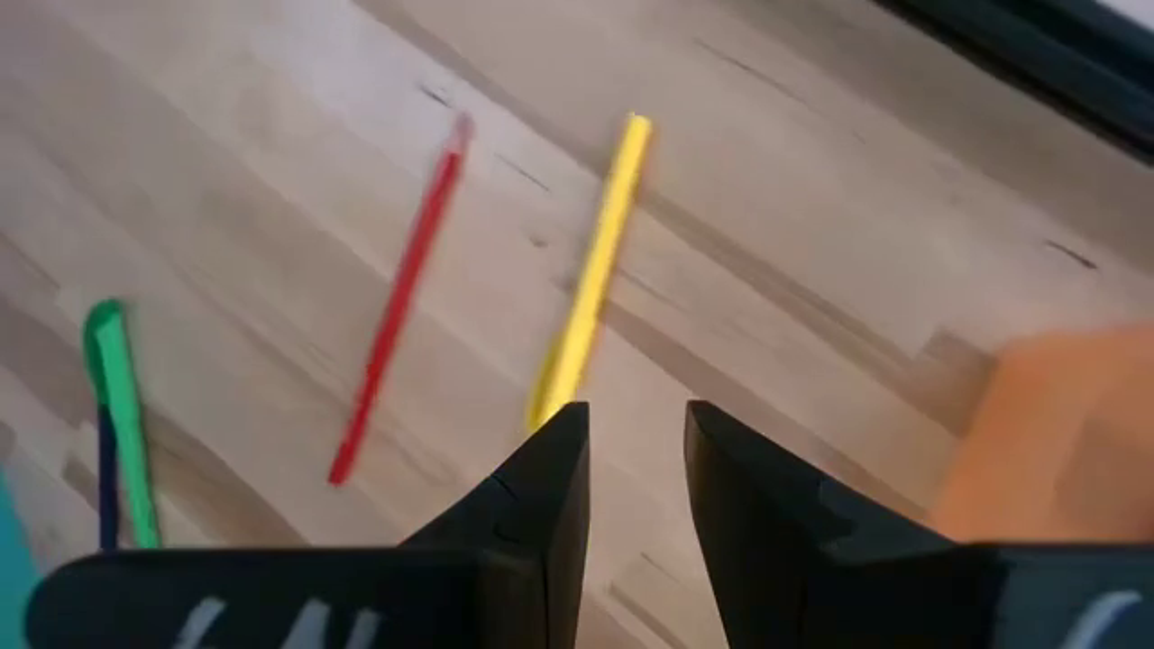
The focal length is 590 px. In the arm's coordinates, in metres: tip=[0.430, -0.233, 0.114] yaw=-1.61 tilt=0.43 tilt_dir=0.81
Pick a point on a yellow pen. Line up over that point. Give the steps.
Yellow pen: at (590, 271)
Where the gripper would land: (716, 352)
Gap right in the image ≈ -0.047 m
Gap up in the image ≈ 0.030 m
Image right, in the arm's axes = (cos(yaw), sin(yaw)) = (cos(-1.61), sin(-1.61)) = (-0.039, -0.999)
Image up, in the arm's axes = (-sin(yaw), cos(yaw)) = (0.999, -0.039)
Move = gap right × image right + gap up × image up = -0.047 × (-0.039, -0.999) + 0.030 × (0.999, -0.039) = (0.032, 0.046) m
New position = tip + move = (0.430, -0.233) + (0.032, 0.046) = (0.462, -0.187) m
Distance to move = √(0.032² + 0.046²) = 0.056 m
Lined up before the move (within 0.02 m)? 0.056 ≥ 0.02, so no
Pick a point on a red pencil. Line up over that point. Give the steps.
Red pencil: at (399, 300)
Where the gripper would land: (716, 352)
Gap right in the image ≈ -0.135 m
Gap up in the image ≈ 0.018 m
Image right, in the arm's axes = (cos(yaw), sin(yaw)) = (cos(-1.61), sin(-1.61)) = (-0.039, -0.999)
Image up, in the arm's axes = (-sin(yaw), cos(yaw)) = (0.999, -0.039)
Move = gap right × image right + gap up × image up = -0.135 × (-0.039, -0.999) + 0.018 × (0.999, -0.039) = (0.023, 0.134) m
New position = tip + move = (0.430, -0.233) + (0.023, 0.134) = (0.453, -0.099) m
Distance to move = √(0.023² + 0.134²) = 0.136 m
Lined up before the move (within 0.02 m)? 0.136 ≥ 0.02, so no
